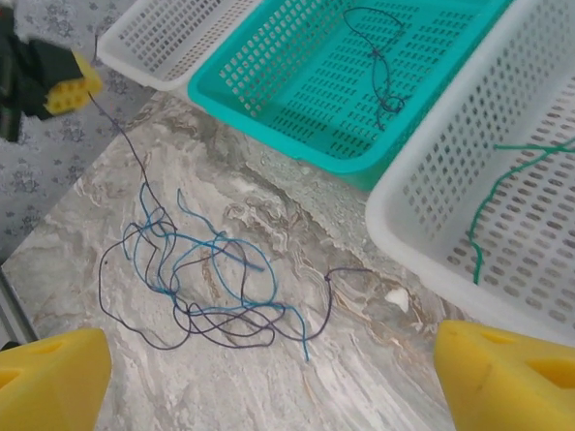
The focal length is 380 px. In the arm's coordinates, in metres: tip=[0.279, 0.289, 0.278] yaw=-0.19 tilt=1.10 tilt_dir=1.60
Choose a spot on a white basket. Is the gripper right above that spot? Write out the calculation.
White basket: at (511, 96)
Going straight down, the gripper lands at: (401, 422)
Offset right in the picture ~ 0.151 m
Offset up in the picture ~ 0.236 m
Picture right, in the arm's axes = (cos(yaw), sin(yaw)) = (cos(-0.19), sin(-0.19)) = (0.982, -0.189)
Picture up, in the arm's axes = (-sin(yaw), cos(yaw)) = (0.189, 0.982)
Move = offset right * picture right + offset up * picture up = 0.151 * (0.982, -0.189) + 0.236 * (0.189, 0.982) = (0.193, 0.203) m
Goal = tip + move = (0.279, 0.289) + (0.193, 0.203) = (0.472, 0.492) m
Length of the move = sqrt(0.193**2 + 0.203**2) = 0.280 m
Lined up (within 0.02 m)? 0.280 >= 0.02, so no
